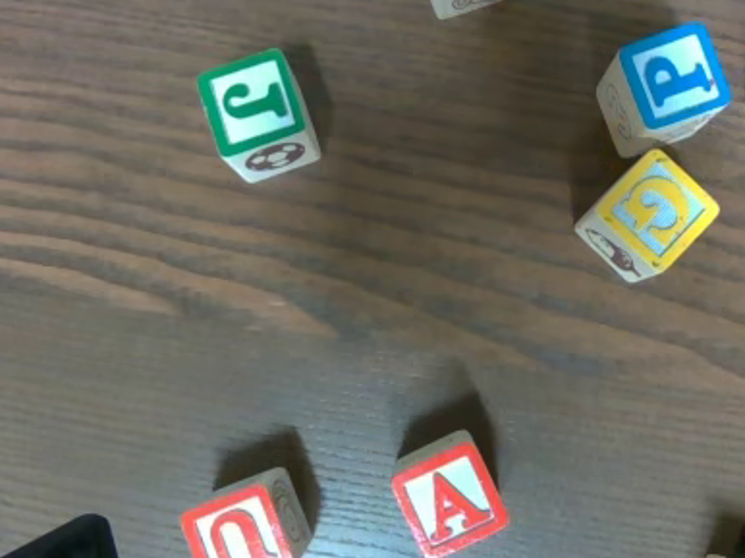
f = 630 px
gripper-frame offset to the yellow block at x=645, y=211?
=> 7.4 cm to the right, then 1.8 cm up, then 12.7 cm forward
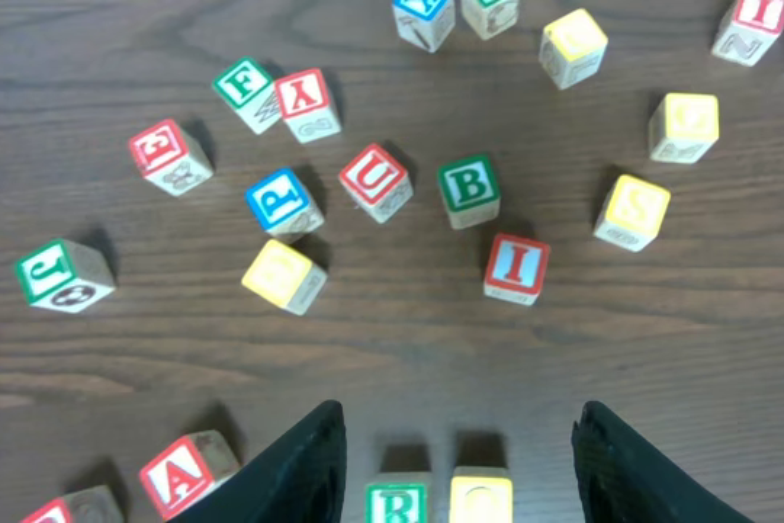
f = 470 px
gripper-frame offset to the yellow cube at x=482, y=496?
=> 1.3 cm to the right, then 13.1 cm down, then 8.5 cm forward
